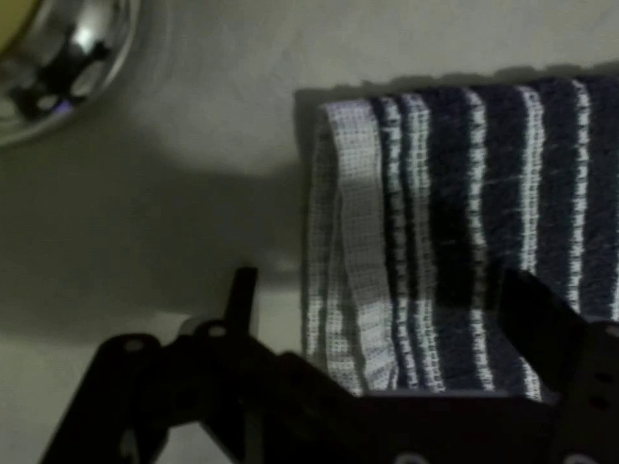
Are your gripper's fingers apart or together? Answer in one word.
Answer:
Apart
Estimate the distance between the camera and point x=66, y=228. I need it in cm. Just the number.
Answer:
14.2
Could you tell me how far apart point x=66, y=228 and point x=445, y=91 really are in cm? Just the number.
Answer:
12.3
What's the 3D distance point x=34, y=290 to the point at x=70, y=77 in cm? Just the number.
Answer:
8.0
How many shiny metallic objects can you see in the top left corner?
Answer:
Just one
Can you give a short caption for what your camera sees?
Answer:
Folded striped cloth near a gripper
Identify whichever of the point at x=70, y=77 and point x=34, y=290 lies farther from the camera.
Answer:
point x=34, y=290
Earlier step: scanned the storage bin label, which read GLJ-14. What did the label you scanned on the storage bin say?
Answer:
The storage bin label read GLJ-14.
